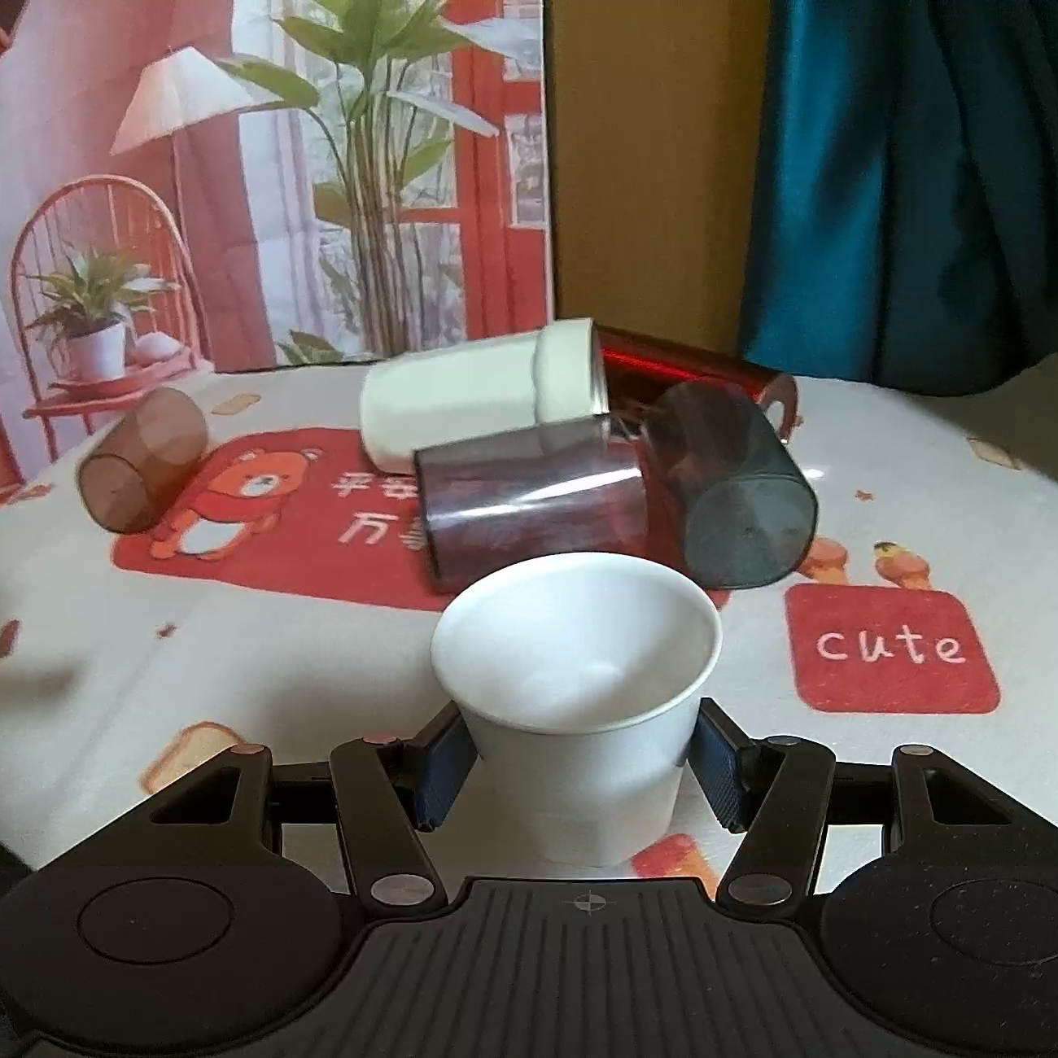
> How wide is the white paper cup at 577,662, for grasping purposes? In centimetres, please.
My estimate is 5.3 cm.
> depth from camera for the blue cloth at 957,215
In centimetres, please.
The blue cloth at 957,215 sits about 33.3 cm away.
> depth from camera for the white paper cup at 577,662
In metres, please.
Approximately 0.143 m.
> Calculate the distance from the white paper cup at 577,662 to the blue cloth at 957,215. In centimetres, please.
The distance is about 43.9 cm.
